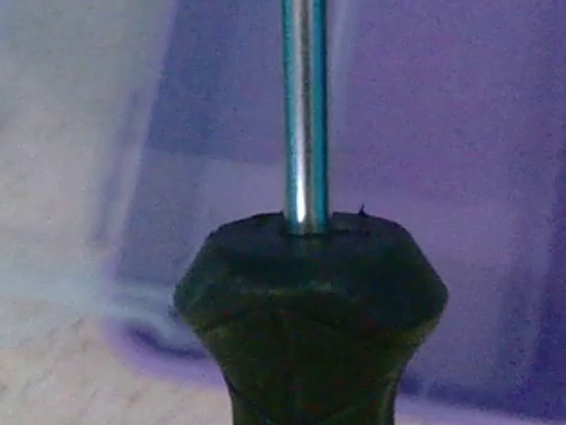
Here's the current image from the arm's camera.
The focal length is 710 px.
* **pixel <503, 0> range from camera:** 288 mm.
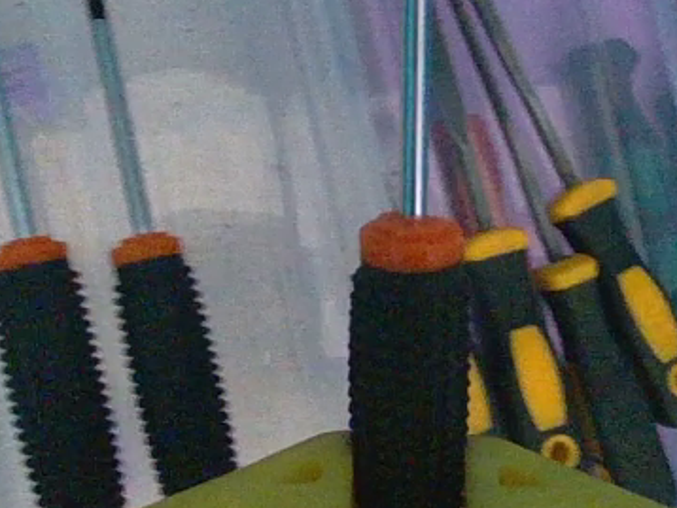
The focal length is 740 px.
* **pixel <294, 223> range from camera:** 240 mm.
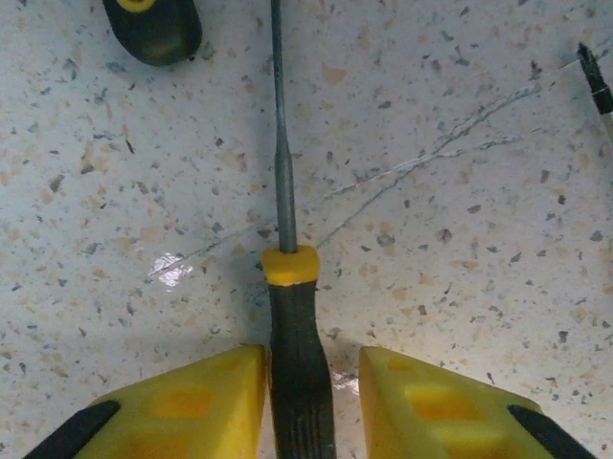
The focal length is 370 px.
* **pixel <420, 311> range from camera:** 94 mm.
